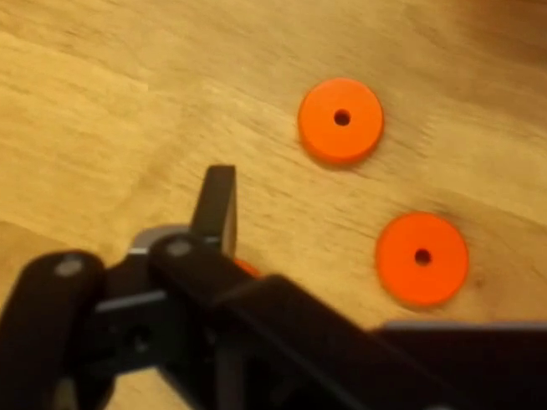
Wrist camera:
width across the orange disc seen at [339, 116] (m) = 0.036
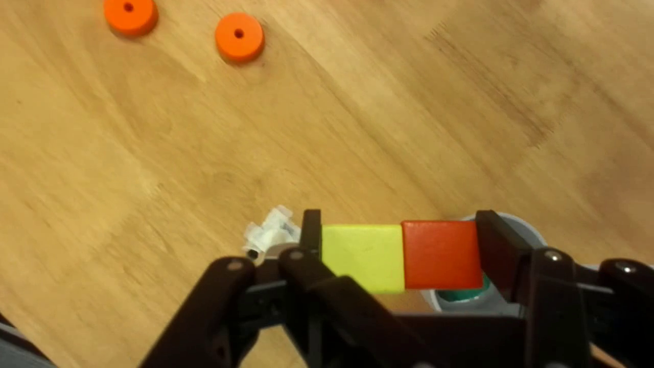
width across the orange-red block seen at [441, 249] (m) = 0.032
